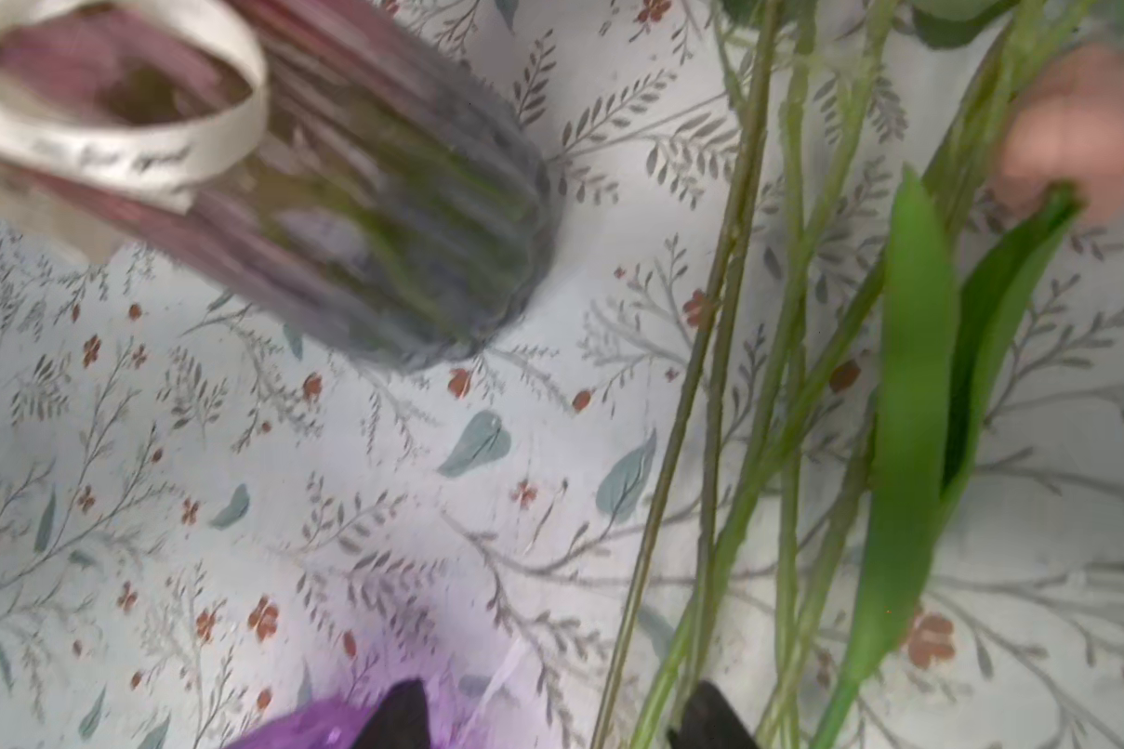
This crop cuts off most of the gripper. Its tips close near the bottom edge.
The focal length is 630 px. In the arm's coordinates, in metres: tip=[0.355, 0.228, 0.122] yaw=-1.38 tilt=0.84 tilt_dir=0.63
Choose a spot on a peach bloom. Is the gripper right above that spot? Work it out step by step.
Peach bloom: pixel (1085, 122)
Spot straight below the gripper: (684, 640)
Error right in the image ~ 0.105 m
Error up in the image ~ 0.111 m
Image right, in the arm's axes = (cos(yaw), sin(yaw)) = (cos(-1.38), sin(-1.38)) = (0.190, -0.982)
Image up, in the arm's axes = (-sin(yaw), cos(yaw)) = (0.982, 0.190)
Move = error right * image right + error up * image up = 0.105 * (0.190, -0.982) + 0.111 * (0.982, 0.190) = (0.129, -0.082) m
New position = tip + move = (0.355, 0.228) + (0.129, -0.082) = (0.484, 0.146) m
Length of the move = sqrt(0.129**2 + (-0.082)**2) = 0.153 m
Lined up (within 0.02 m)? 0.153 >= 0.02, so no
